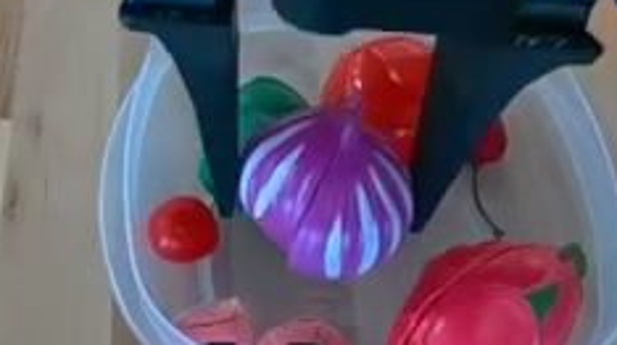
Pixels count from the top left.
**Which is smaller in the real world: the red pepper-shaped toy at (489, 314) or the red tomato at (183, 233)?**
The red tomato

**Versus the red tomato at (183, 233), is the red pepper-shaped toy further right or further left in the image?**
Right

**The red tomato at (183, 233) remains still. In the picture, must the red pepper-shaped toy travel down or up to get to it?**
Up

